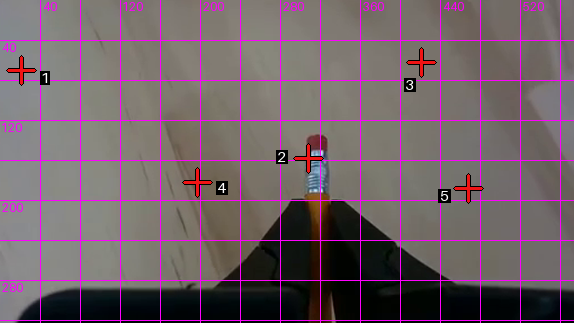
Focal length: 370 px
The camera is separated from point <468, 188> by 14.2 cm.
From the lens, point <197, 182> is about 15.4 cm away.
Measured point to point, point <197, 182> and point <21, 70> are 10.4 cm apart.
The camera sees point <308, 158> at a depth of 11.4 cm.
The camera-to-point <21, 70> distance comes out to 17.0 cm.
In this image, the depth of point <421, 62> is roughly 15.0 cm.
